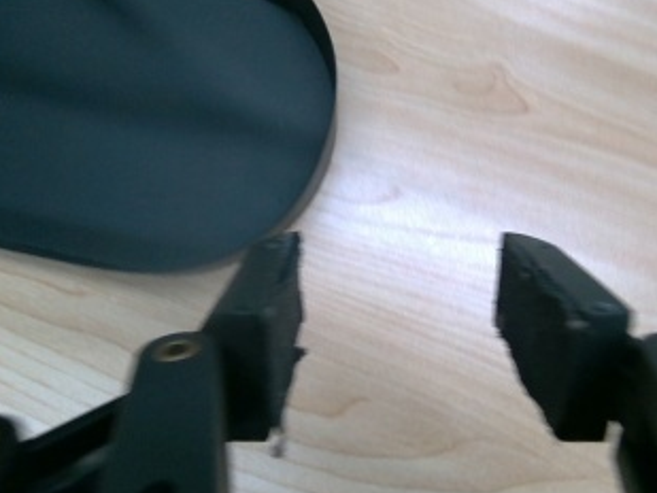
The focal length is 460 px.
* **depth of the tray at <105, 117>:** 22.5 centimetres
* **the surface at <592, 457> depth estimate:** 20.5 centimetres
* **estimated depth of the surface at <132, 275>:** 21.9 centimetres
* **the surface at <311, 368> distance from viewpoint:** 21.2 centimetres
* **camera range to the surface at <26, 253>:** 22.1 centimetres
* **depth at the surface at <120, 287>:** 21.8 centimetres
